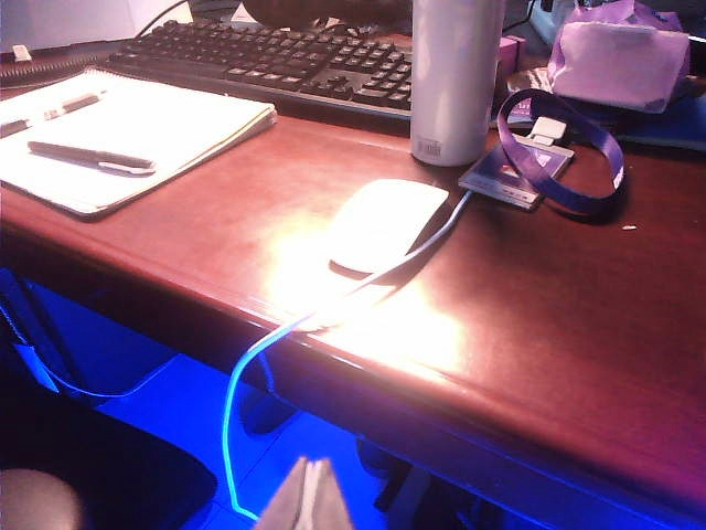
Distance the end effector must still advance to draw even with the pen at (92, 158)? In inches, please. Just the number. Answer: 13.9
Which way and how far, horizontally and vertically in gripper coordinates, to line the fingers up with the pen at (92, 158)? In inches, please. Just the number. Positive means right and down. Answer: (-8.8, 1.9)
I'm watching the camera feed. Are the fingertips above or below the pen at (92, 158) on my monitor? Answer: below
